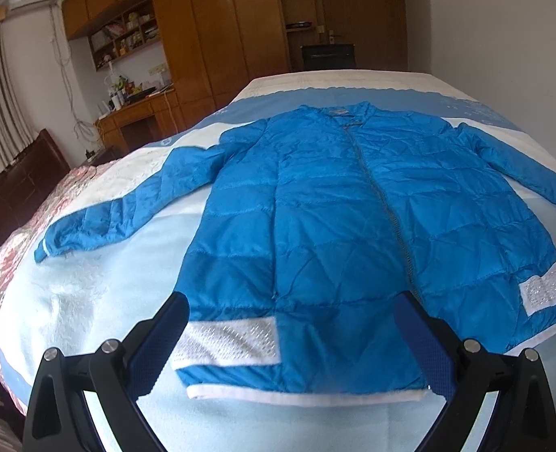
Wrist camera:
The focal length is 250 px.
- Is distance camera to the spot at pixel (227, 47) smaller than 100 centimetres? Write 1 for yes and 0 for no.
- 0
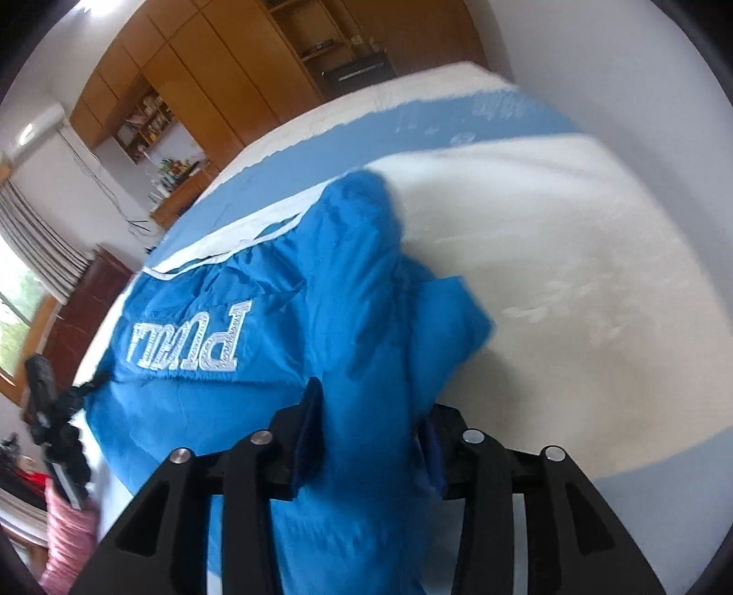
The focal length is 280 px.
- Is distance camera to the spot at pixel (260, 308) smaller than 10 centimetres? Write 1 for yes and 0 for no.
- 0
